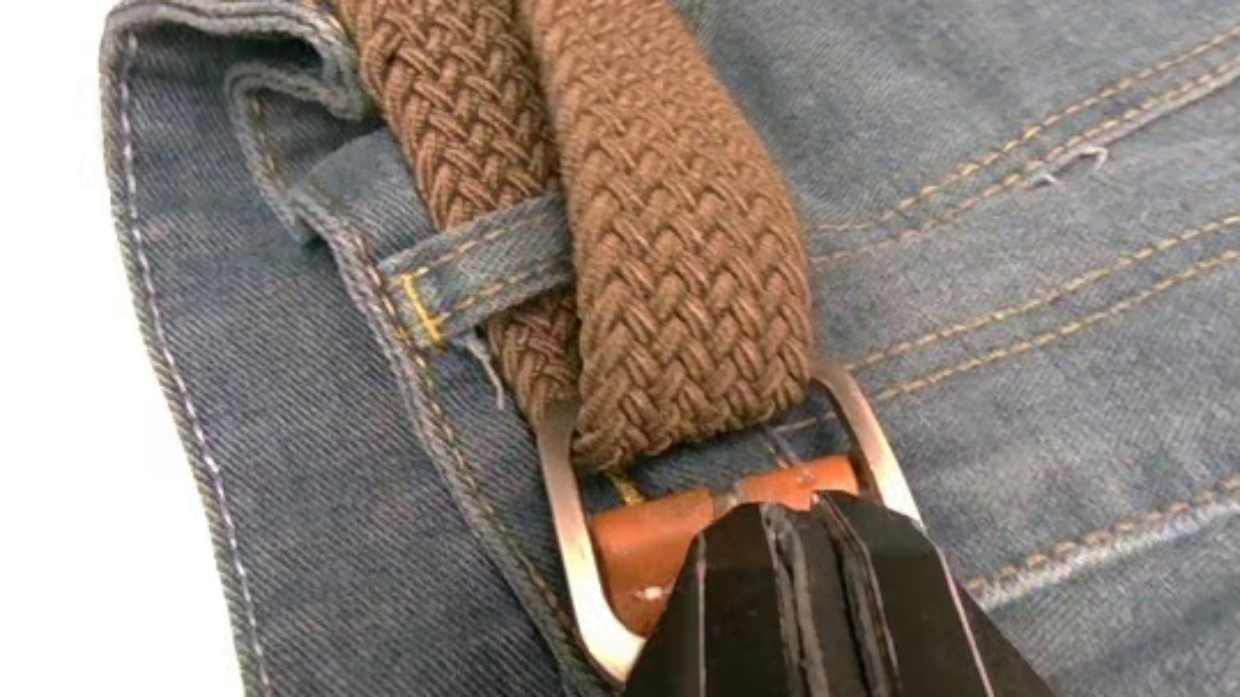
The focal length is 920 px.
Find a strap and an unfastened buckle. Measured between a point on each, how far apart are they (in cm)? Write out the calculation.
Strap: pixel (682, 339), depth ≈ 10.2 cm
Unfastened buckle: pixel (610, 642), depth ≈ 9.4 cm
Gap in the image plane ≈ 3.3 cm
Depth gap = 10.2 − 9.4 = 0.8 cm
Total distance = √(gap in the image plane² + depth gap²) = √(3.3² + 0.8²) = 3.4 cm
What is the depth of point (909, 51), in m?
0.16
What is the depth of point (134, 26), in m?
0.12
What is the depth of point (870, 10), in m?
0.17
